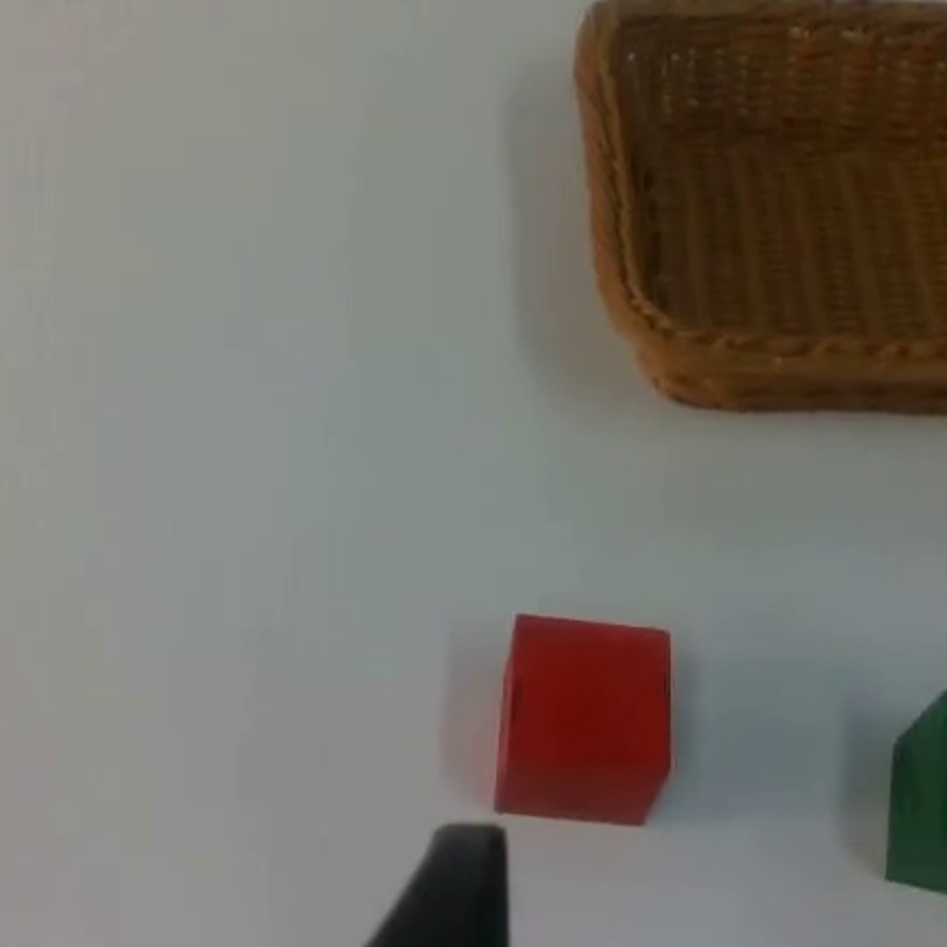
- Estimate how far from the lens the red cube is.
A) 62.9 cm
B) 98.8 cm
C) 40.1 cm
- C)
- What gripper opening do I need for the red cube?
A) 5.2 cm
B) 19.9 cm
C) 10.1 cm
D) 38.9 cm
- A)
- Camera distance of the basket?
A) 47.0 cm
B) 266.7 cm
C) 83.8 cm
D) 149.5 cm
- A)
